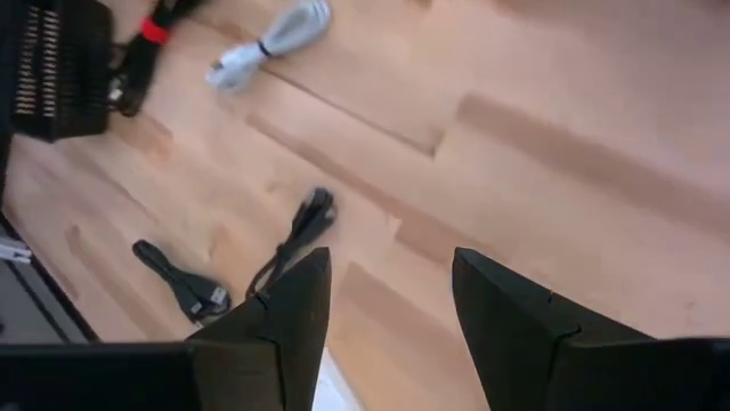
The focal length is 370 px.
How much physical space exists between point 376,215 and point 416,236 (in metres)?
0.031

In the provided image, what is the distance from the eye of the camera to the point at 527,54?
0.197m

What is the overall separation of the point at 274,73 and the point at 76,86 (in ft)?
0.787

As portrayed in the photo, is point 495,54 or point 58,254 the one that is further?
point 58,254

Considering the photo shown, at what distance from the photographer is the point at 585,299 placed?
0.191 meters

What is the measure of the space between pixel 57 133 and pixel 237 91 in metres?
0.206

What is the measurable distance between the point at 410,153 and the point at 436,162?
1.8cm

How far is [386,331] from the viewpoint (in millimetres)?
249

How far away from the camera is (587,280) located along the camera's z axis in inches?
7.46

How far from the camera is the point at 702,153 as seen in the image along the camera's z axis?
0.541 feet

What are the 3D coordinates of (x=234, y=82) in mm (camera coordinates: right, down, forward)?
(-102, -97, 296)

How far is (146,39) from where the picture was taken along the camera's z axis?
329 mm

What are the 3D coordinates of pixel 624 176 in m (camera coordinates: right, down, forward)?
(0.128, -0.014, 0.180)

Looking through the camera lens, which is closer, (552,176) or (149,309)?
(552,176)

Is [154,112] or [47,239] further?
[47,239]

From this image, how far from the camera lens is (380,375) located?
0.253 meters

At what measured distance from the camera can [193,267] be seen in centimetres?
34.2
